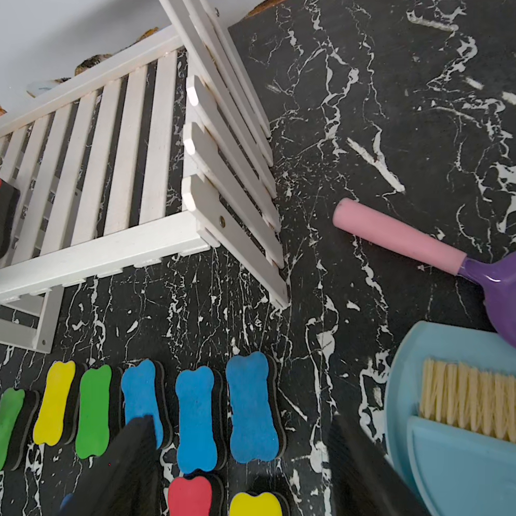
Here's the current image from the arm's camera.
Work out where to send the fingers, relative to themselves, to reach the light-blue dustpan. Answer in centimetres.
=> 14.2 cm to the right / 12.5 cm down / 5.7 cm forward
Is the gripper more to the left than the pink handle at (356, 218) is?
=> yes
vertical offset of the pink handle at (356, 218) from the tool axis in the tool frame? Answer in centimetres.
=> 3.1 cm down
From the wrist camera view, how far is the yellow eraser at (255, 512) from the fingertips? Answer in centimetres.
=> approximately 20.1 cm
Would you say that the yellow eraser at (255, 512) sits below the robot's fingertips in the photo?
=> yes
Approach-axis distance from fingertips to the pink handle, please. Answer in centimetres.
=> approximately 20.6 cm
